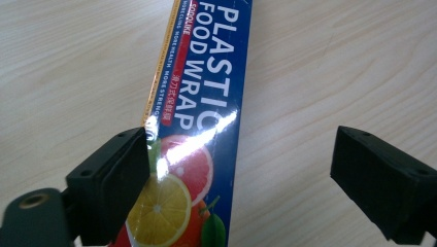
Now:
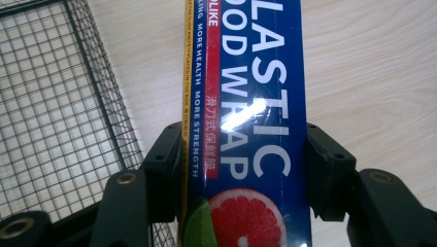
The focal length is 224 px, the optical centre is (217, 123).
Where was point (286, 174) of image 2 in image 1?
moved
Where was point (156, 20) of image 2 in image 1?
[48, 128]
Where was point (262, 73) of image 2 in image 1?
moved
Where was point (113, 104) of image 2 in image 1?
out of view
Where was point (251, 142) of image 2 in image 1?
moved
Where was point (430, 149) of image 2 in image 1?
out of view
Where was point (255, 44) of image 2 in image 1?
moved
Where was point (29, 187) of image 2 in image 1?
out of view
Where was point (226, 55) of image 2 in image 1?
moved
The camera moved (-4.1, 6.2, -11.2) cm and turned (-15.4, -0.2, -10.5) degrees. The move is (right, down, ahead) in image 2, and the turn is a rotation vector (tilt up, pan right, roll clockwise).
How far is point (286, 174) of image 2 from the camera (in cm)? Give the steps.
Same point in image 1: it moved, so can't triangulate
Depth: about 8.0 cm
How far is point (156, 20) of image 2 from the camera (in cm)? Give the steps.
Same point in image 1: (48, 128)
Lens distortion: small
Corrected for the turn = (48, 128) rotated by (15.4, 0.2, 10.5) degrees = (48, 34)
Shift in x = 48 - 156 = -108 px
Pixels from centre = 48 - 217 = -169 px
Depth = (focal length * move right - pixels from centre * move ahead) / shift = (224 * (-4.1) - (-169) * (-11.2)) / (-108) = (-918.4 - 1892.8) / (-108) = -2811.2 / (-108) = 26.0 cm
